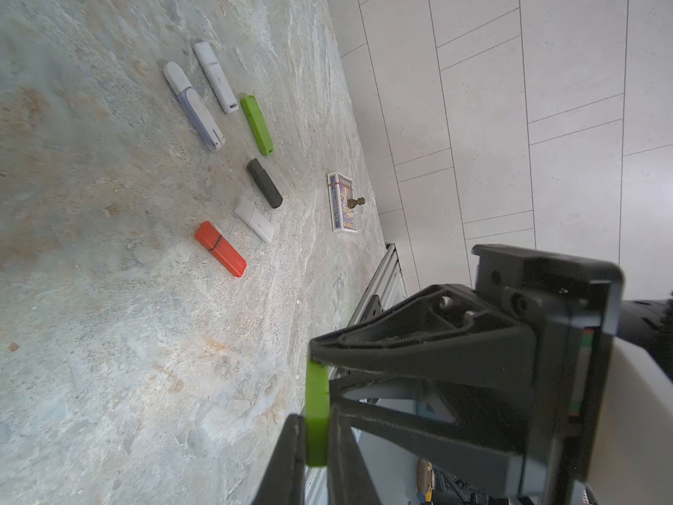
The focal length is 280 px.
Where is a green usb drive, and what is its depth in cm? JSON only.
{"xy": [315, 392], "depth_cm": 10.0}
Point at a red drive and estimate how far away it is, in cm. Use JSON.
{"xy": [219, 248], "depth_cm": 24.2}
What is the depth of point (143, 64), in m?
0.208
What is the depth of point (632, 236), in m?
0.540
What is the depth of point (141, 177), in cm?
19.8
